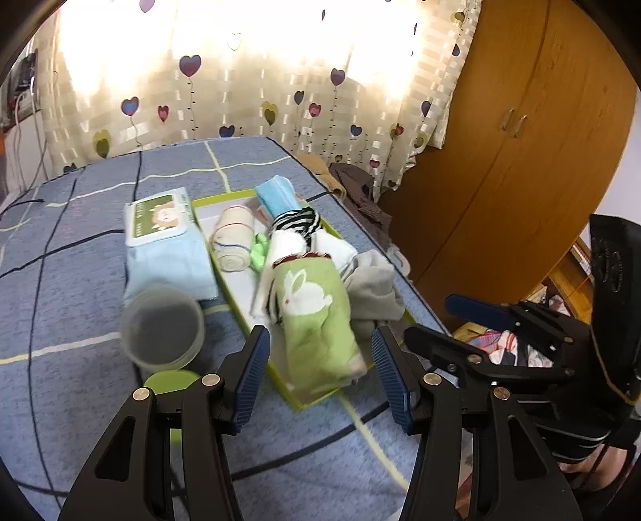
As for the point at column 409, row 400 and the point at column 311, row 298, the farther away is the point at column 311, row 298.
From the point at column 437, row 329 to the point at column 476, row 192 it is 73.7 cm.
The distance from the point at column 377, row 263 to the point at column 228, row 378 is 18.9 cm.
The estimated depth of the point at column 377, row 263 from the camera is 23.8 cm.
Between the point at column 437, row 329 and the point at column 138, row 158, the one lying at greater depth is the point at column 138, row 158.
Checking the point at column 476, row 192 against the point at column 228, row 378, the one with less depth is the point at column 228, row 378.
Taking depth into account, the point at column 409, row 400 and the point at column 138, row 158 are 60.9 cm apart.
